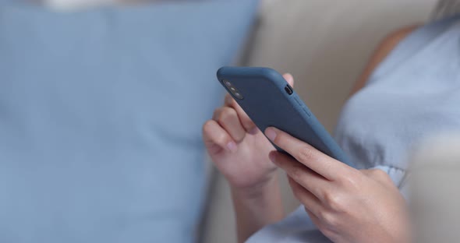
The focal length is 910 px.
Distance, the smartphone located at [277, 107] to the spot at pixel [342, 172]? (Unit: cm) 7.7 cm.
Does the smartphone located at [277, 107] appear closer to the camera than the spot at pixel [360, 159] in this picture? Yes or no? Yes.
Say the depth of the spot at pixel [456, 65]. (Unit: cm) 97.0 cm.
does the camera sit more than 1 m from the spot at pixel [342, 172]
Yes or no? No.
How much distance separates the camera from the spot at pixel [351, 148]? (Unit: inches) 38.1 in.
